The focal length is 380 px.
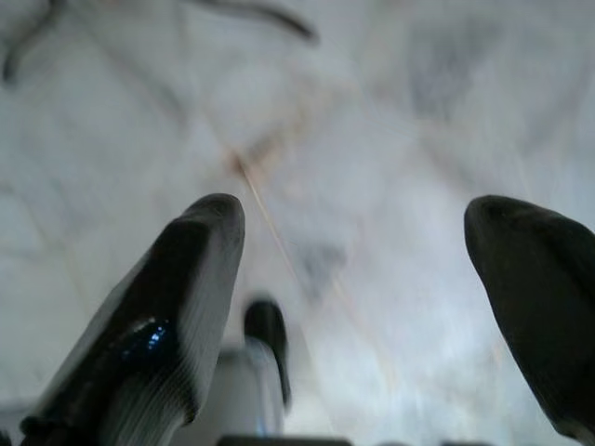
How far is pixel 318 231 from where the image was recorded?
2.222 ft

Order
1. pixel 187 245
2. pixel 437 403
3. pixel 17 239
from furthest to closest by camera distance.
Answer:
1. pixel 17 239
2. pixel 437 403
3. pixel 187 245

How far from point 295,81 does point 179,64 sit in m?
0.265

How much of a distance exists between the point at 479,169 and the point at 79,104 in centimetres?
85.2

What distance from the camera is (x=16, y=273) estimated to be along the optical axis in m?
0.759

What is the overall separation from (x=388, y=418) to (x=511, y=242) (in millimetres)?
638

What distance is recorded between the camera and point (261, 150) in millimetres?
716

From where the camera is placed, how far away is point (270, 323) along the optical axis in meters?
0.632

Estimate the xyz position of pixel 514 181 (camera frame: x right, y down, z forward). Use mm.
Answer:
(410, -76, 708)

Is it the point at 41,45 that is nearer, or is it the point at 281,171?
the point at 281,171

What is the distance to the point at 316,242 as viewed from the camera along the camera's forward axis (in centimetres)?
67.4

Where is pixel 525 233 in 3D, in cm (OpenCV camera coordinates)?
(4.5, 0.2, 7.4)

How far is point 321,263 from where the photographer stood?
2.188 feet

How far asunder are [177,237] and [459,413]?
0.697 meters

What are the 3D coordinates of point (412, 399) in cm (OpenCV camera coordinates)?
(19.0, 29.6, 62.4)

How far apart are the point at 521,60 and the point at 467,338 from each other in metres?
0.609

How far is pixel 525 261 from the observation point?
73 mm

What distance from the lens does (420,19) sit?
31.95 inches

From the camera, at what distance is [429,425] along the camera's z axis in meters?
0.616

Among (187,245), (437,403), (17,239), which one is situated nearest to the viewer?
(187,245)

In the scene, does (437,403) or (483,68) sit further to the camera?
(483,68)

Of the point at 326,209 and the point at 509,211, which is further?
the point at 326,209

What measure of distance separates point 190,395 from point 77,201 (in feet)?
2.812
